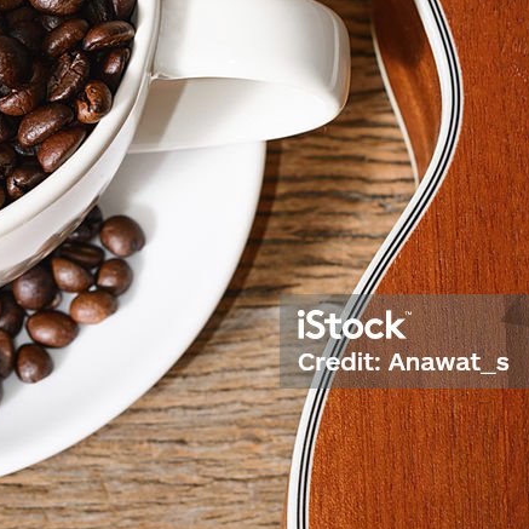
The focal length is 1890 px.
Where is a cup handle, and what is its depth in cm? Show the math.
Position in the image: (241, 67)
Endpoints: (151, 88), (348, 41)
Size in pixels = √((348 - 151)² + (88 - 41)²) = 203 px
True size ≈ 3.7 cm
Distance = focal length · true size / size in pixels = 1890 · 3.7 / 203 = 34.4 cm
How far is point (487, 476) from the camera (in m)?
0.353
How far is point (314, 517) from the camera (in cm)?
35.5
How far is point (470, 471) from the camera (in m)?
0.353
